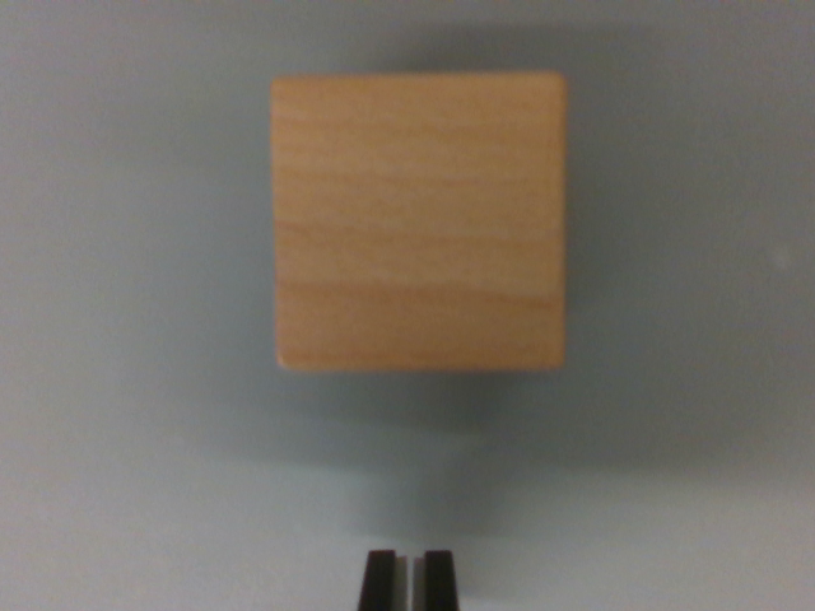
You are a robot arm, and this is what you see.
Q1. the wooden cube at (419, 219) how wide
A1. My estimate is 44 millimeters.

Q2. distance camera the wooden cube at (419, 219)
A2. 117 millimeters, roughly.

